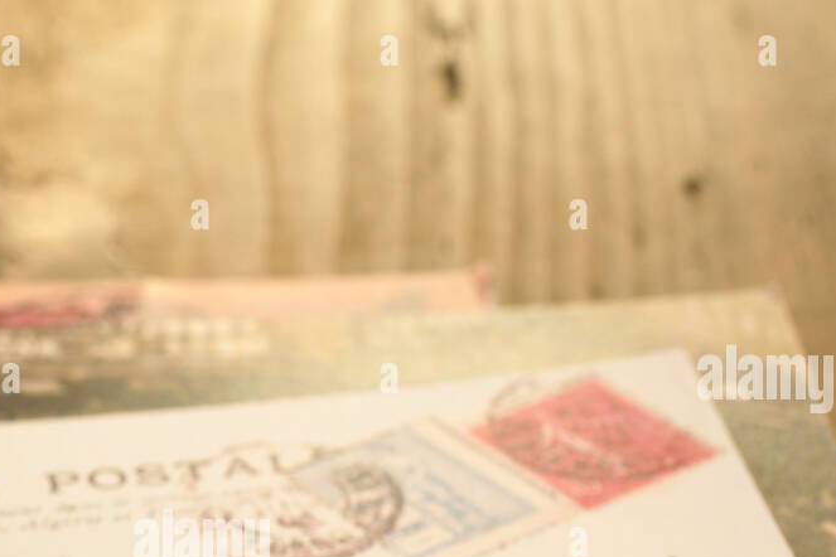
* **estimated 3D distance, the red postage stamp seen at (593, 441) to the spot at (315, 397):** 0.034 m
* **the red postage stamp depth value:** 0.265 m
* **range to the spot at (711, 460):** 0.260 m
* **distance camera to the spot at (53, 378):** 0.277 m
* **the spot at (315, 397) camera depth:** 0.274 m
